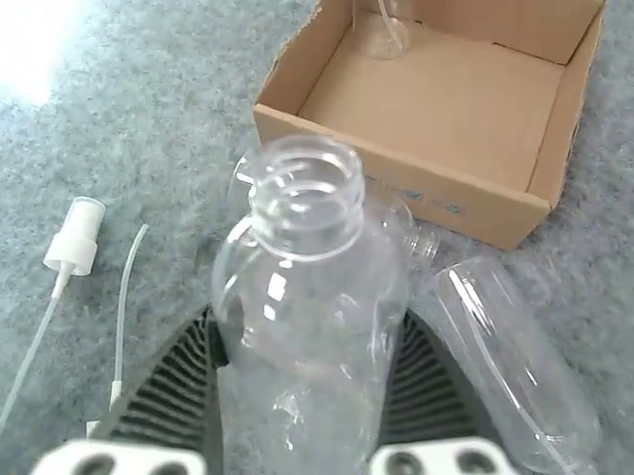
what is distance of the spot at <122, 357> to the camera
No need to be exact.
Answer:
Roughly 10 inches.
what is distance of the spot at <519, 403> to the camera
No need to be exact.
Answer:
Roughly 10 inches.
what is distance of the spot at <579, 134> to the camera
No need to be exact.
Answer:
Roughly 13 inches.
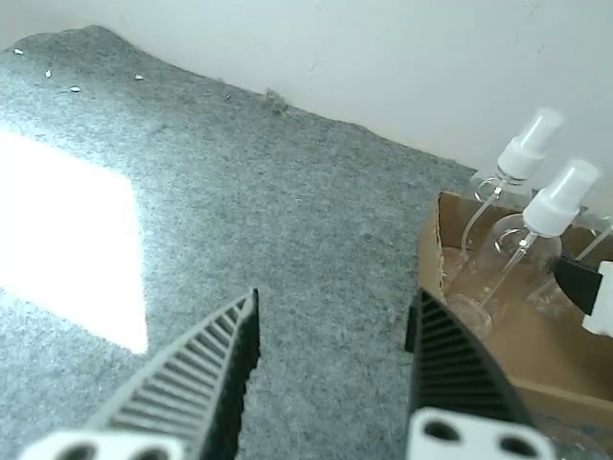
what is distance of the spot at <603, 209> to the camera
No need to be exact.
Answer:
Roughly 18 inches.
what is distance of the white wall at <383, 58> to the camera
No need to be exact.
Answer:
Roughly 18 inches.
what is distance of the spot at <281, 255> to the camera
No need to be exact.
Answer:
Roughly 14 inches.
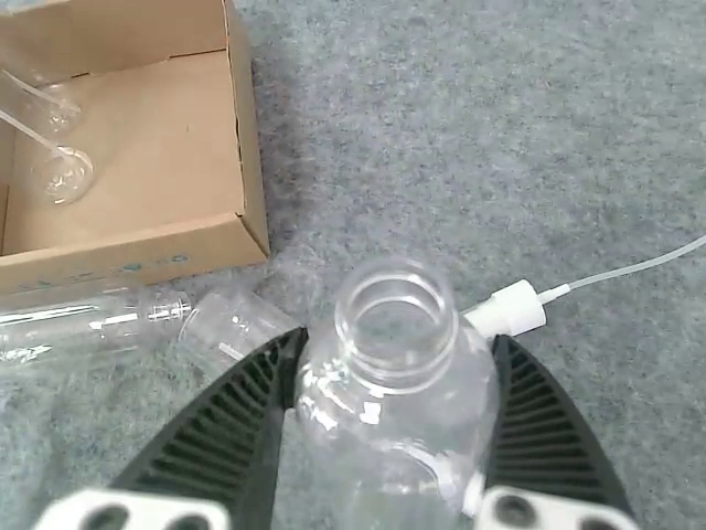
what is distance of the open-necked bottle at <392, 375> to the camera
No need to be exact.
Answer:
Roughly 4 inches.
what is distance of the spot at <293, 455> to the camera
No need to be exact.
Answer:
Roughly 9 inches.
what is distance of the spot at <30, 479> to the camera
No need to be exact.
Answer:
Roughly 10 inches.
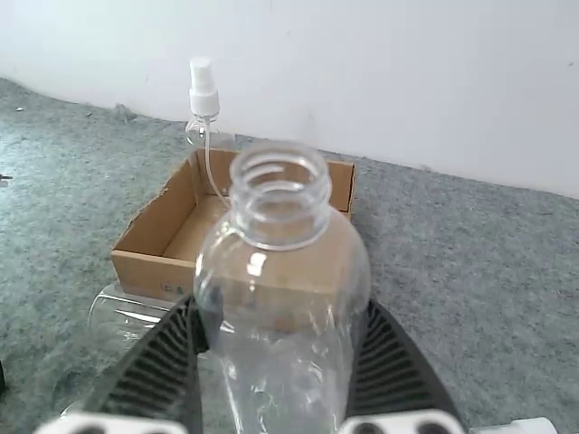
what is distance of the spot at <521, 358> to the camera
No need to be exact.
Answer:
Roughly 10 inches.
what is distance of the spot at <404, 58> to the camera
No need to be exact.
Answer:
Roughly 16 inches.
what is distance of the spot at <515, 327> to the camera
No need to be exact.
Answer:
Roughly 11 inches.
